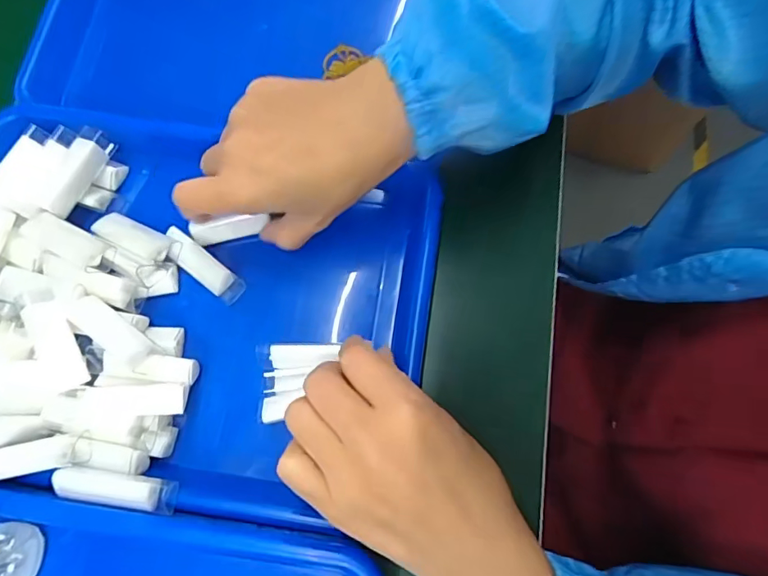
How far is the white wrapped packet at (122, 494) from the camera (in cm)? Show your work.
Opposite edges: (51, 479), (176, 498)
True size ~ 7.3 cm
Size in pixels = sqrt((176 - 51)**2 + (498 - 479)**2) = 126 px
Focal length ~ 480 px
Distance = focal length * true size / size in pixels = 480 * 7.3 / 126 = 27.8 cm
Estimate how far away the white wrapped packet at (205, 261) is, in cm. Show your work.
Opposite edges: (166, 234), (241, 295)
True size ~ 6.7 cm
Size in pixels = sqrt((241 - 166)**2 + (295 - 234)**2) = 97 px
Distance = focal length * true size / size in pixels = 480 * 6.7 / 97 = 33.2 cm
